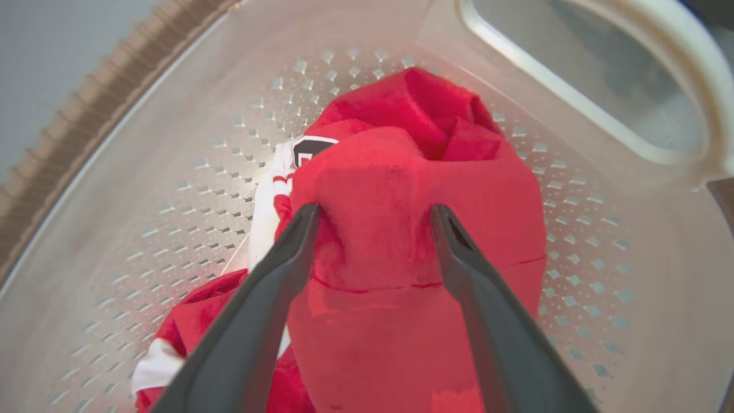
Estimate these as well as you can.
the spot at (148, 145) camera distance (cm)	10.8
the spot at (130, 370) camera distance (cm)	15.2
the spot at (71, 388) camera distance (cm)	12.2
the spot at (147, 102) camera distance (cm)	9.7
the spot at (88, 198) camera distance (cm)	9.7
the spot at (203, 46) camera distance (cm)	9.7
